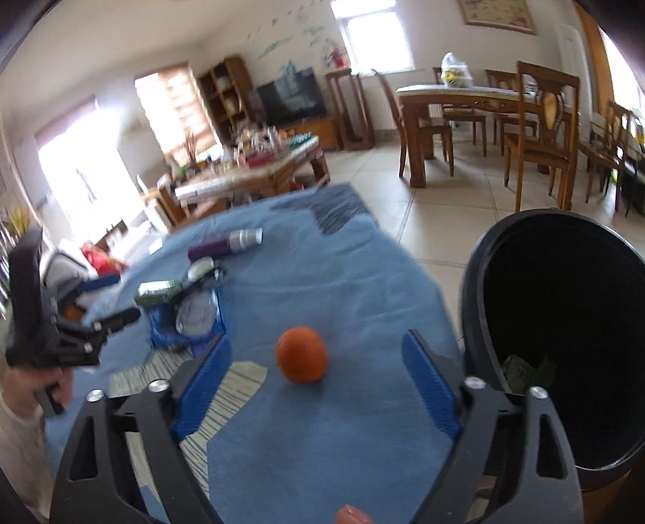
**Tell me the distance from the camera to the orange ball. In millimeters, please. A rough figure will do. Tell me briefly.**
Around 134 millimetres.

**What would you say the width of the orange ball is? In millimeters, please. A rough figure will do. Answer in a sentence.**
I'd put it at 31 millimetres.

